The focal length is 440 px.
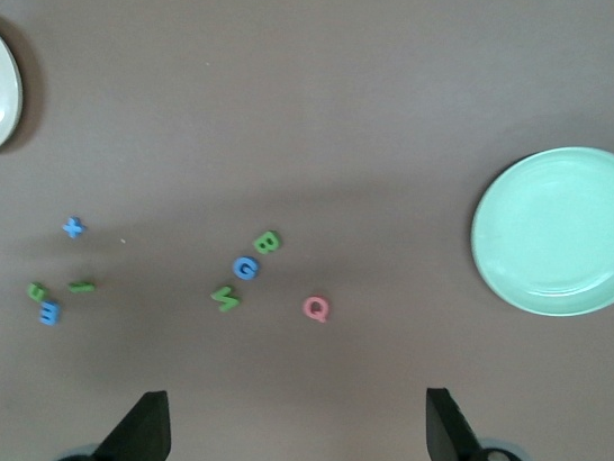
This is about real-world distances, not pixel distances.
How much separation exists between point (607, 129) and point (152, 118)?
566 millimetres

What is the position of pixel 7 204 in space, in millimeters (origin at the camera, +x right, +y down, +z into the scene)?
(-462, -41, 688)

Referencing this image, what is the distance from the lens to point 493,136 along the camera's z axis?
1.661 feet

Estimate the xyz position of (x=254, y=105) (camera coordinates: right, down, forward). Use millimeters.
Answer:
(-67, -161, 567)

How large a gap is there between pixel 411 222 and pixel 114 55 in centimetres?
45.5

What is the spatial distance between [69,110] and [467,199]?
559 millimetres

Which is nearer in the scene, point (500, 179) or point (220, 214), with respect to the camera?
point (500, 179)

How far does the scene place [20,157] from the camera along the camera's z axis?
666 millimetres

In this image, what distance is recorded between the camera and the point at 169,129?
0.60m

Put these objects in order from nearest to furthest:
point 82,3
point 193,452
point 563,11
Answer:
point 563,11 < point 82,3 < point 193,452

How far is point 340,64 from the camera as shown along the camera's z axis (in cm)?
53.2

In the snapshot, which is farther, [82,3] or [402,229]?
[82,3]

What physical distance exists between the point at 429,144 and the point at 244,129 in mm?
237

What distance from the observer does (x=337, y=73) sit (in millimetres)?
535

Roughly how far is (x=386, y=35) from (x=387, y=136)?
11.7 centimetres

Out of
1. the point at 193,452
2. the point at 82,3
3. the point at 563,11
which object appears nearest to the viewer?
the point at 563,11

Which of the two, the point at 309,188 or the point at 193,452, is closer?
the point at 309,188

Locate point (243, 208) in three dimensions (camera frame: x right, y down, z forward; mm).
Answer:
(-86, -30, 598)

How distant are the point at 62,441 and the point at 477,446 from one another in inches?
33.82

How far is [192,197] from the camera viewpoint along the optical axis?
2.009 feet

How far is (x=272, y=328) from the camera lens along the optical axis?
0.62m

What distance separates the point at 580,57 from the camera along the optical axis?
1.536 ft

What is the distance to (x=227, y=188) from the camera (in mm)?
598
